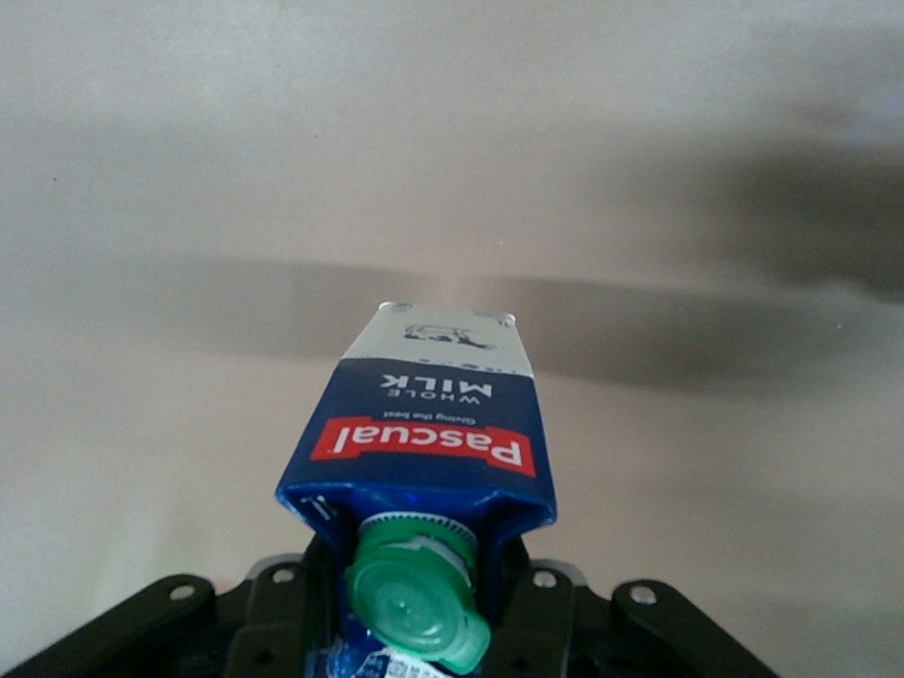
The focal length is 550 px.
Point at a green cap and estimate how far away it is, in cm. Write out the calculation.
Location: (410, 585)
Endpoints: (402, 652), (447, 519)
Apparent size = sqrt((447 - 402)**2 + (652 - 519)**2) = 140 px
Real size ~ 3.0 cm
Distance = focal length * real size / apparent size = 550 * 3.0 / 140 = 11.8 cm
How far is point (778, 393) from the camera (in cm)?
45.2
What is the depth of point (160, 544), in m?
0.589
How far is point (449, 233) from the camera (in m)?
0.420
